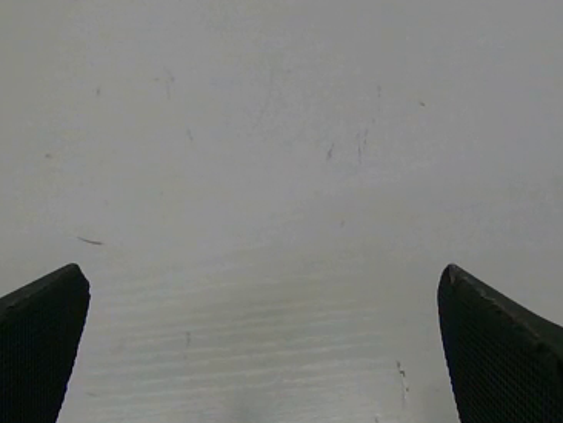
**Question:** Estimate the distance between the camera and pixel column 166, row 308.
**Answer:** ~24.8 cm

**Question:** Please report the distance between the lens and pixel column 542, row 43.
**Answer:** ~28.3 cm

**Question:** What's farther from the viewpoint: pixel column 422, row 31 or pixel column 559, row 136?
**Answer:** pixel column 422, row 31

